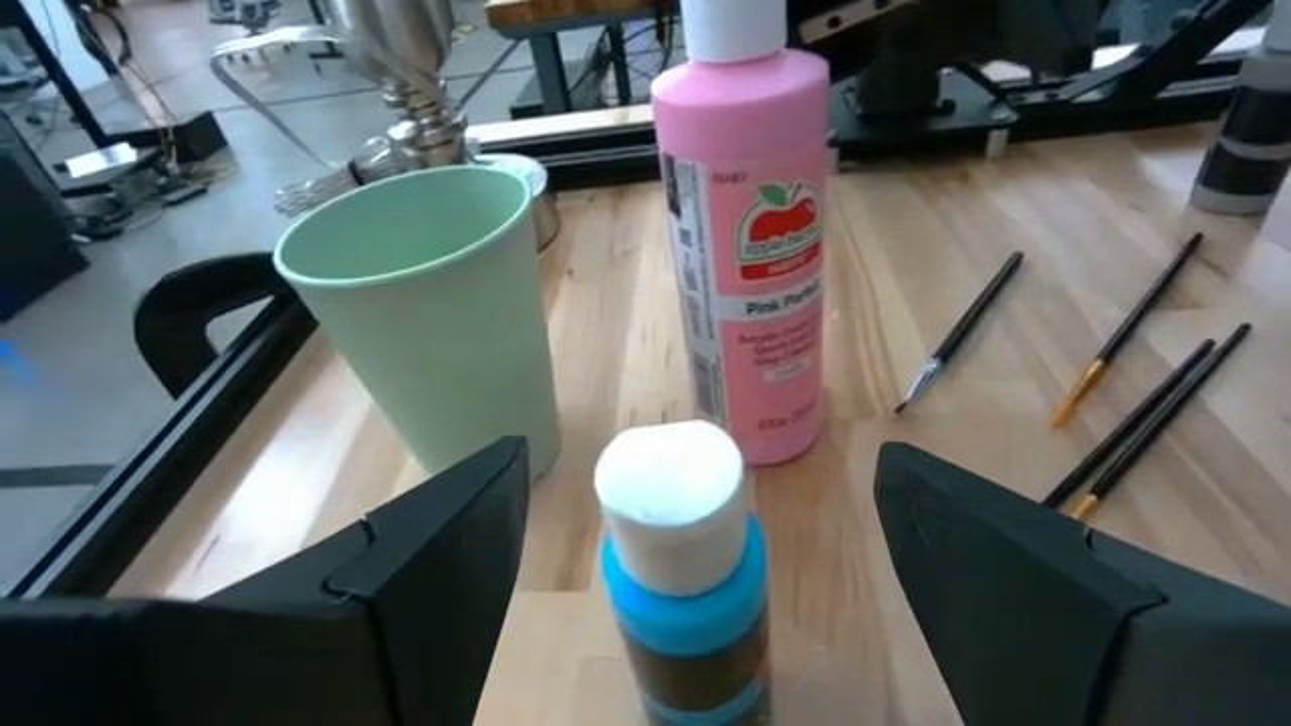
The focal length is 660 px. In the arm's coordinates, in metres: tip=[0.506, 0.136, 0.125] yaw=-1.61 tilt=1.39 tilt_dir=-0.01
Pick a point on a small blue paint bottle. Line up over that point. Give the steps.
Small blue paint bottle: at (678, 575)
Spot straight below the gripper: (716, 516)
Offset right in the image ≈ -0.008 m
Offset up in the image ≈ -0.002 m
Image right, in the arm's axes = (cos(yaw), sin(yaw)) = (cos(-1.61), sin(-1.61)) = (-0.039, -0.999)
Image up, in the arm's axes = (-sin(yaw), cos(yaw)) = (0.999, -0.039)
Move = offset right × image right + offset up × image up = -0.008 × (-0.039, -0.999) + (-0.002) × (0.999, -0.039) = (-0.002, 0.008) m
Goal = tip + move = (0.506, 0.136) + (-0.002, 0.008) = (0.504, 0.144) m
Distance to move = √((-0.002)² + 0.008²) = 0.008 m
Lined up to begin with (within 0.02 m)? 0.008 < 0.02, so yes
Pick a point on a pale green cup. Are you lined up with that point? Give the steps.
Pale green cup: at (430, 321)
Spot straight below the gripper: (716, 516)
Offset right in the image ≈ -0.076 m
Offset up in the image ≈ 0.088 m
Image right, in the arm's axes = (cos(yaw), sin(yaw)) = (cos(-1.61), sin(-1.61)) = (-0.039, -0.999)
Image up, in the arm's axes = (-sin(yaw), cos(yaw)) = (0.999, -0.039)
Move = offset right × image right + offset up × image up = -0.076 × (-0.039, -0.999) + 0.088 × (0.999, -0.039) = (0.091, 0.072) m
Goal = tip + move = (0.506, 0.136) + (0.091, 0.072) = (0.597, 0.208) m
Distance to move = √(0.091² + 0.072²) = 0.116 m
Lined up (within 0.02 m)? 0.116 ≥ 0.02, so no
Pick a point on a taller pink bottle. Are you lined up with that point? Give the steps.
Taller pink bottle: at (751, 240)
Spot straight below the gripper: (716, 516)
Offset right in the image ≈ 0.020 m
Offset up in the image ≈ 0.096 m
Image right, in the arm's axes = (cos(yaw), sin(yaw)) = (cos(-1.61), sin(-1.61)) = (-0.039, -0.999)
Image up, in the arm's axes = (-sin(yaw), cos(yaw)) = (0.999, -0.039)
Move = offset right × image right + offset up × image up = 0.020 × (-0.039, -0.999) + 0.096 × (0.999, -0.039) = (0.095, -0.024) m
Goal = tip + move = (0.506, 0.136) + (0.095, -0.024) = (0.601, 0.112) m
Distance to move = √(0.095² + (-0.024)²) = 0.098 m
Lined up (within 0.02 m)? 0.098 ≥ 0.02, so no
